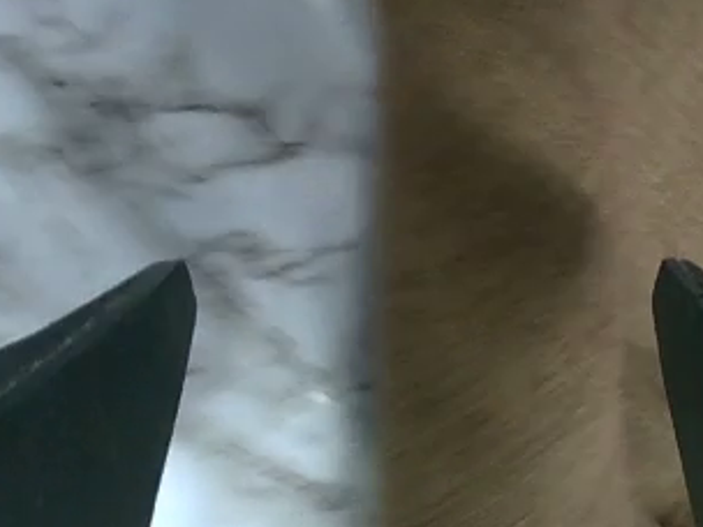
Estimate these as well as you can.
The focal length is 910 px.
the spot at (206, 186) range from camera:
182 mm.
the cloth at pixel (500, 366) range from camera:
173 mm.
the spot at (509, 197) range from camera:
165 mm.
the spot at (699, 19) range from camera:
185 mm.
